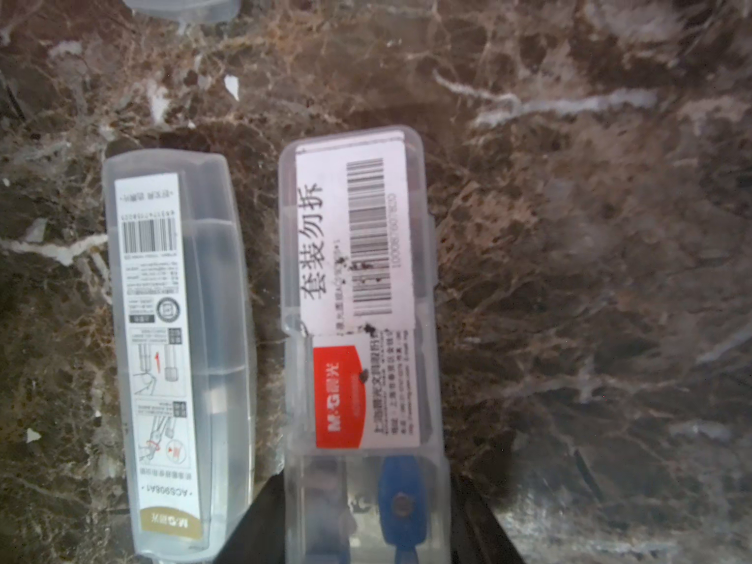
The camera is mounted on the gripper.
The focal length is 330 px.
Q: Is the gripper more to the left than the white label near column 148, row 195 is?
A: Nope
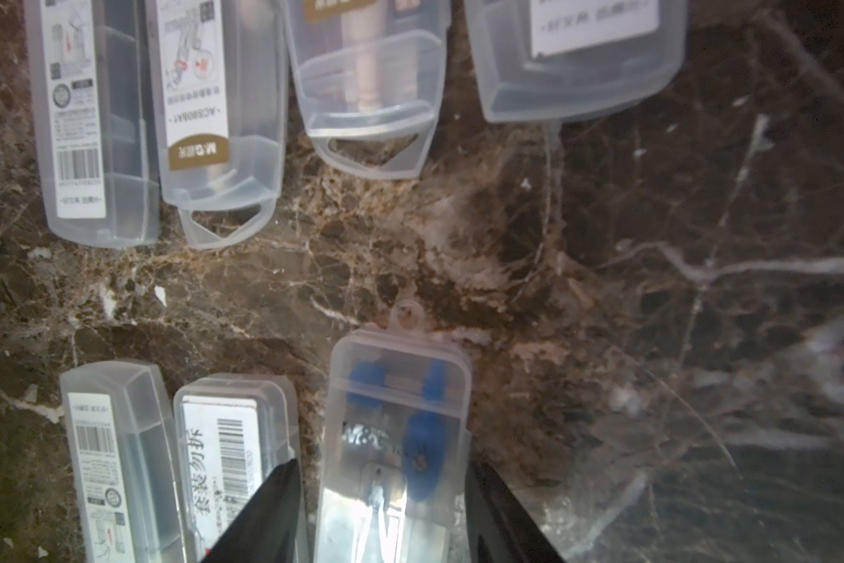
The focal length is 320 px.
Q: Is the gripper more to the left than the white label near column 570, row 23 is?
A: Yep
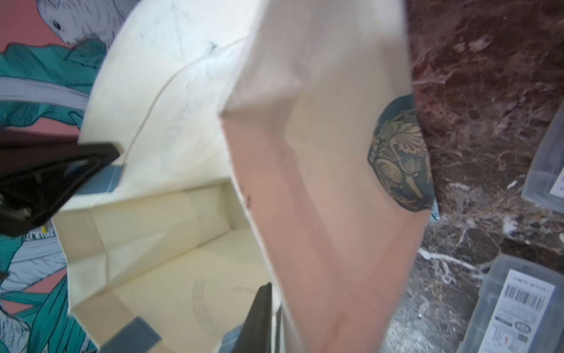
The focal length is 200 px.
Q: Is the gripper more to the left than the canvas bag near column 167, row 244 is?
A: Nope
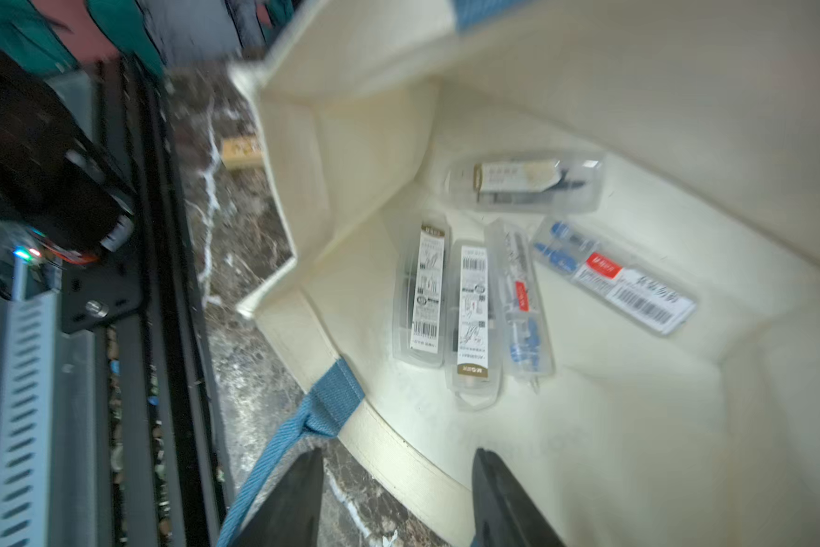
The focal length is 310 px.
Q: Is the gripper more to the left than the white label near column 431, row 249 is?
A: Yep
